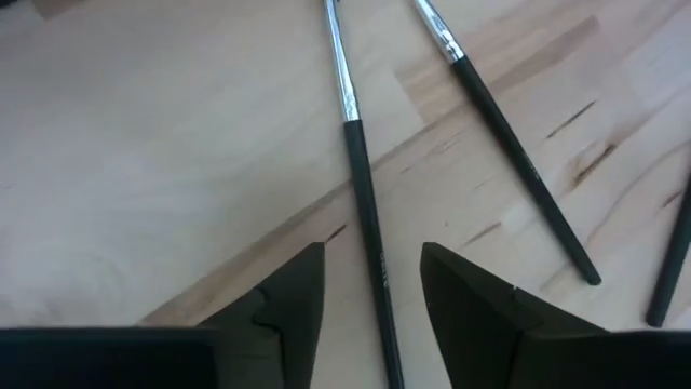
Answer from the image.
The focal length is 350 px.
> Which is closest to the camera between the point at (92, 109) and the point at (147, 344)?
the point at (147, 344)
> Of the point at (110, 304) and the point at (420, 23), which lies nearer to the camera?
the point at (110, 304)
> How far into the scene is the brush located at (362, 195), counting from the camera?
11.8 centimeters
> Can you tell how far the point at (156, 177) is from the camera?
10.4 centimeters
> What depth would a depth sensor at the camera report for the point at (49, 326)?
9.8 centimeters
